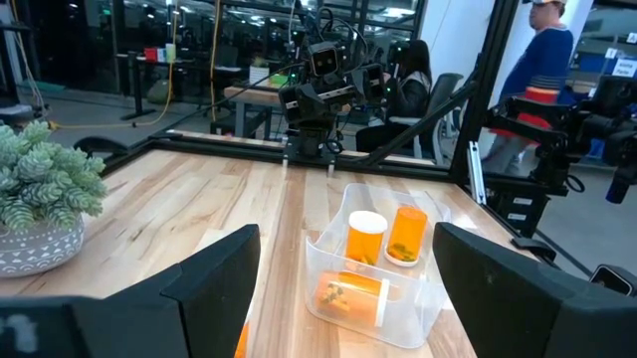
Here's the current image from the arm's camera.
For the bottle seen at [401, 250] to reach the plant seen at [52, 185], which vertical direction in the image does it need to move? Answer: up
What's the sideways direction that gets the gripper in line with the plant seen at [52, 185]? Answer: left
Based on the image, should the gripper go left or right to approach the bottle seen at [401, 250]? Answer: right
